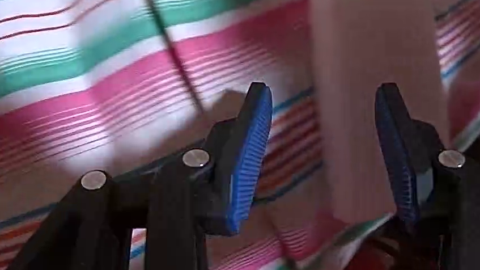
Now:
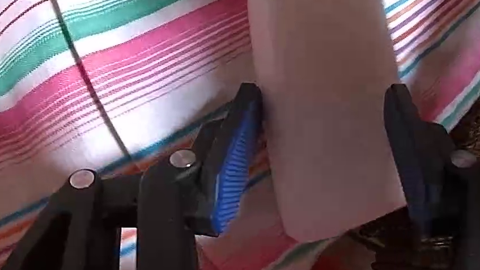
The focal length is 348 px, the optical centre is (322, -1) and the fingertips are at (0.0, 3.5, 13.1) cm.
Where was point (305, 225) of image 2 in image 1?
[352, 211]
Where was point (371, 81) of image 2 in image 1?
[416, 81]
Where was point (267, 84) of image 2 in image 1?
[323, 81]
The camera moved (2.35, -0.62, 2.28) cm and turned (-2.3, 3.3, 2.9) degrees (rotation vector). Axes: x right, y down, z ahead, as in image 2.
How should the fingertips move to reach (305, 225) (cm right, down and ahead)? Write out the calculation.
Same point in image 1: (352, 211)
Lens distortion: too large to triangulate
Depth by eye ≈ 11.1 cm
Right of the camera ≈ -0.6 cm
Down from the camera ≈ 8.5 cm
Offset = (right, down, depth) − fingertips = (-0.6, 8.5, 11.1) − (0.0, 3.5, 13.1) = (-0.6, 5.0, -2.0) cm
Is that point where the fingertips would close? no
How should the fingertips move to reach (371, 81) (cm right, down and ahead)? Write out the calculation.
Same point in image 1: (416, 81)
Lens distortion: too large to triangulate
Depth by eye ≈ 14.1 cm
Right of the camera = (x − centre x) × depth ÷ focal length = (371 − 322) × 14.1 ÷ 348 = 2.0 cm
Down from the camera = (y − centre y) × depth ÷ focal length = (81 − (-1)) × 14.1 ÷ 348 = 3.3 cm
Offset = (right, down, depth) − fingertips = (2.0, 3.3, 14.1) − (0.0, 3.5, 13.1) = (2.0, -0.2, 1.0) cm
Is that point where the fingertips would close? maybe
